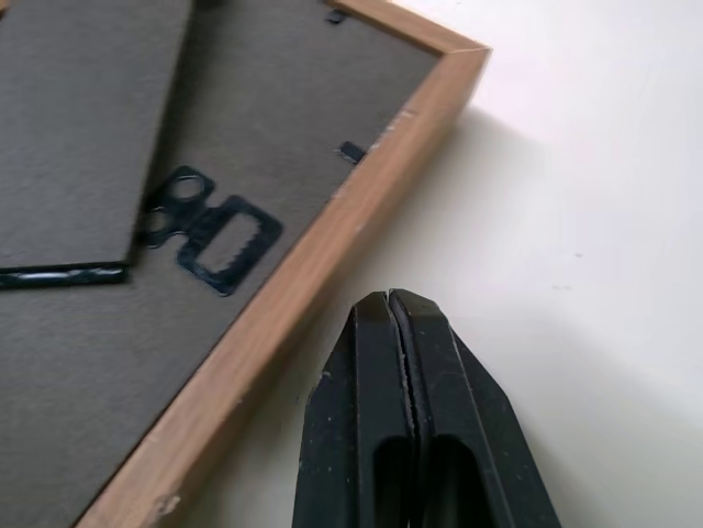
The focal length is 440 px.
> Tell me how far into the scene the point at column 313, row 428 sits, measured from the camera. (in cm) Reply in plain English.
The depth is 6.1 cm.
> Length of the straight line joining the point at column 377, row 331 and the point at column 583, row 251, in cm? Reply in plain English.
Somewhere around 7.5 cm.
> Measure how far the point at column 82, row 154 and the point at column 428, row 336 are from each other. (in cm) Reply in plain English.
9.3 cm or so.
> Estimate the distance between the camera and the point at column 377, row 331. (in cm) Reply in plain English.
Looks like 7.3 cm.
